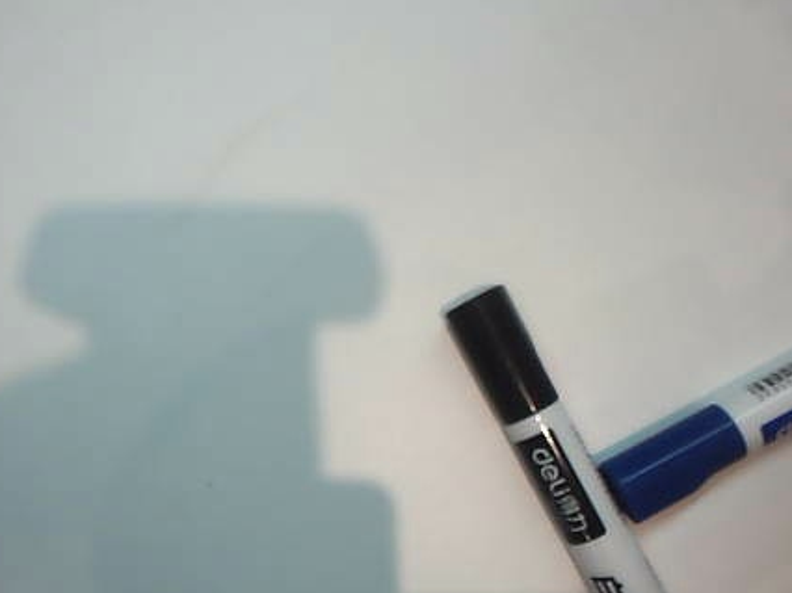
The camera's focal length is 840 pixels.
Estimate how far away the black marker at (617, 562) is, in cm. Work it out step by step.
Real span ≈ 1.5 cm
Edges: (585, 580), (642, 549)
Span in pixels = √((642 − 585)² + (580 − 549)²) = 65 px
Distance from the camera = focal length × real span ÷ span in pixels = 840 × 1.5 ÷ 65 = 19.4 cm
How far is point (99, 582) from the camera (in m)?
0.214
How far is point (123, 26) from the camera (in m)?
0.210
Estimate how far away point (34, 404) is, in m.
0.213
